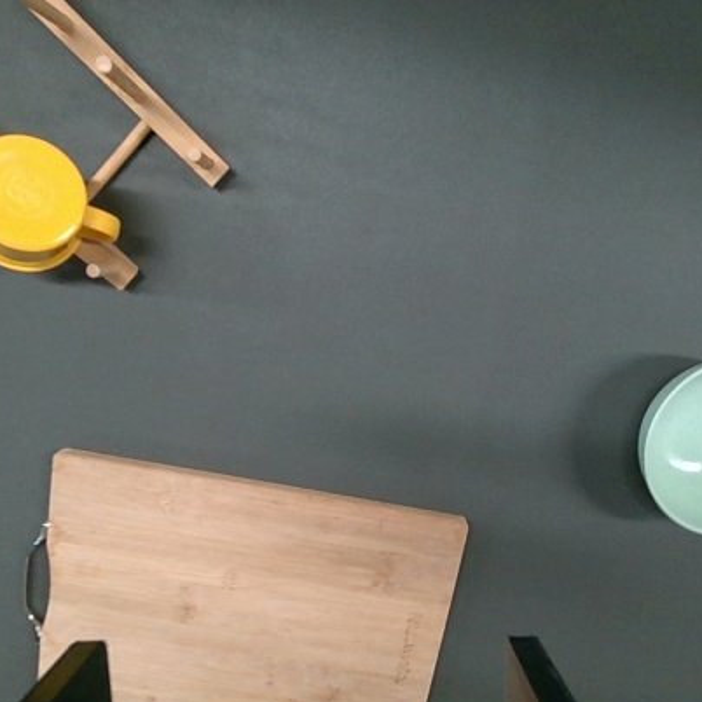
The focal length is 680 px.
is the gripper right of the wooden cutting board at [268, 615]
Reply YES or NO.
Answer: YES
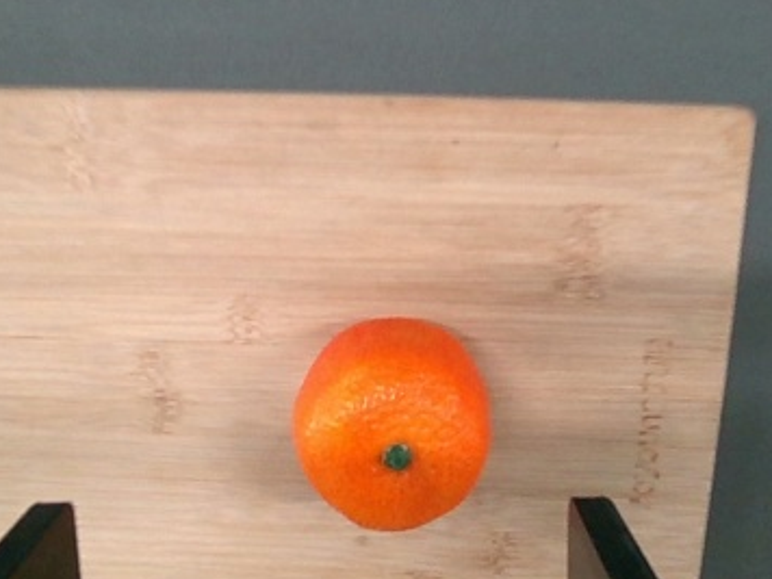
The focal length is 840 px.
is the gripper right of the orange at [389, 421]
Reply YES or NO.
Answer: NO
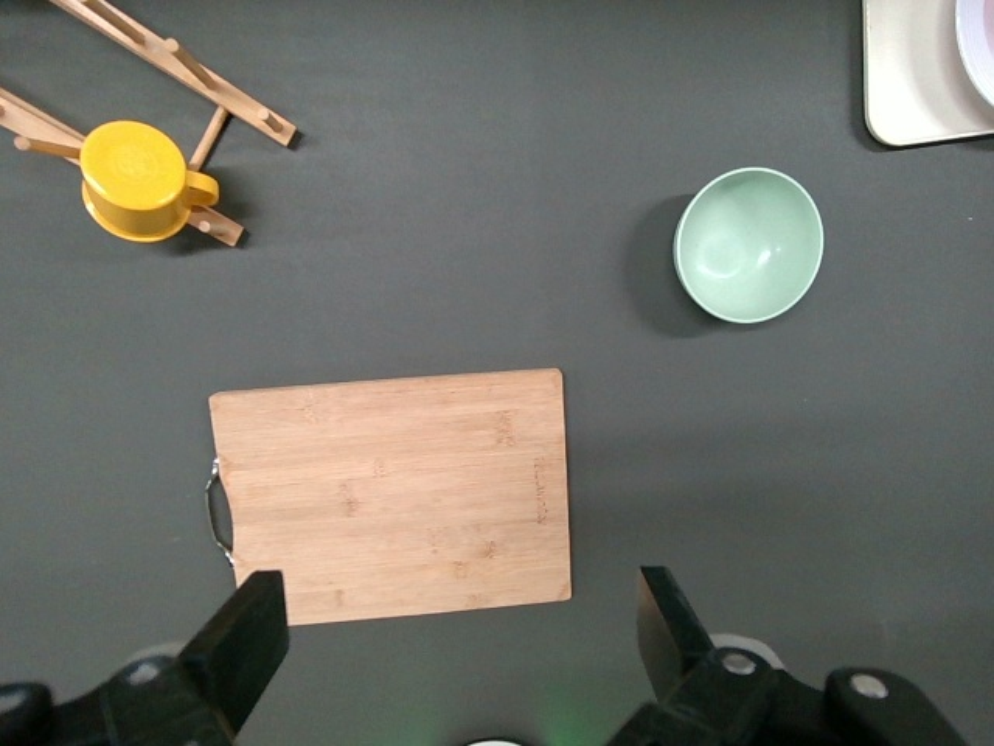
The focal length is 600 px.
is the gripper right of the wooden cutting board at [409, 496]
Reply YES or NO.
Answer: YES
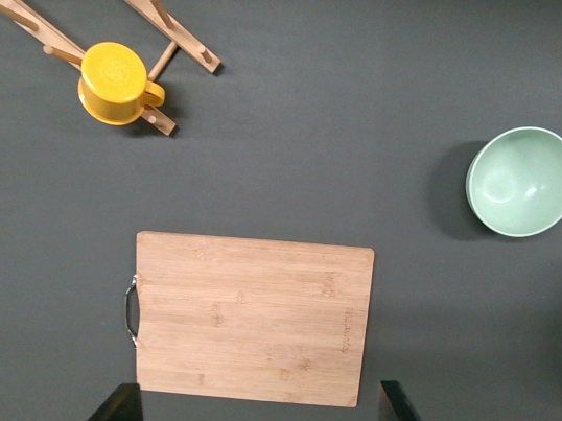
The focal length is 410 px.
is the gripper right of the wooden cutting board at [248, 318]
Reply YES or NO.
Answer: YES
